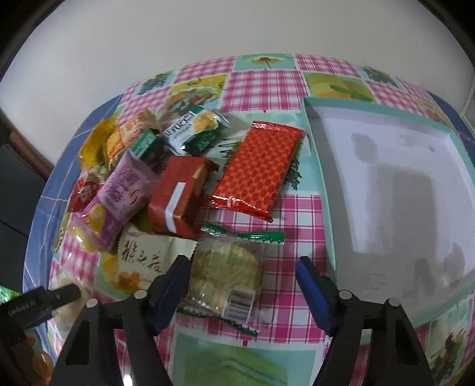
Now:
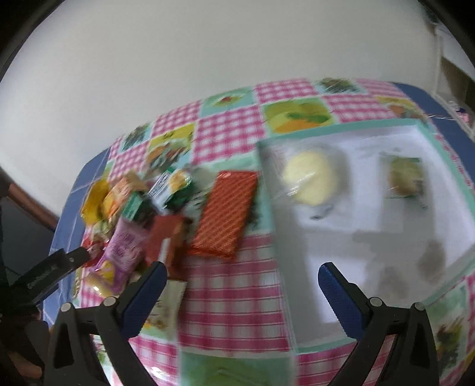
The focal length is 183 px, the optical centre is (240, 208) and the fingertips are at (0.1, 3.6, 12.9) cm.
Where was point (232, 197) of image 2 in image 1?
[268, 148]
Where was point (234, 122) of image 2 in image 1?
[273, 80]
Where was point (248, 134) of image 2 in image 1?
[289, 93]
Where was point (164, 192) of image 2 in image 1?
[185, 132]
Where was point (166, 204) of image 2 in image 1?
[186, 145]
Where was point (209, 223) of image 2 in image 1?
[237, 173]
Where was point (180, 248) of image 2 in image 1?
[196, 198]
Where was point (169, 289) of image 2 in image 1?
[175, 248]
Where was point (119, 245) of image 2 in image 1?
[117, 185]
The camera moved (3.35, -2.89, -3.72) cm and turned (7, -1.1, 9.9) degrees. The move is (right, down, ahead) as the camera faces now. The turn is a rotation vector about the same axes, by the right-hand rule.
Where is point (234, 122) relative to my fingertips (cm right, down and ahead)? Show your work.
In image 1: (273, 80)
Lens distortion: too large to triangulate
Estimated depth: about 29.4 cm
Right of the camera: about -1.0 cm
Down from the camera: about -15.1 cm
Offset = (right, down, depth) - fingertips = (-1.0, -15.1, 29.4) - (0.1, 3.6, 12.9) = (-1.1, -18.7, 16.5) cm
Would closing now pinch that exact spot? no
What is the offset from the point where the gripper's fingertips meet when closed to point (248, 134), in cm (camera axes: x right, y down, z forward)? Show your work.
In image 1: (289, 93)
Lens distortion: too large to triangulate
Estimated depth: about 26.9 cm
Right of the camera: about 1.3 cm
Down from the camera: about -11.5 cm
Offset = (right, down, depth) - fingertips = (1.3, -11.5, 26.9) - (0.1, 3.6, 12.9) = (1.2, -15.1, 14.0) cm
Would closing now pinch that exact spot? no
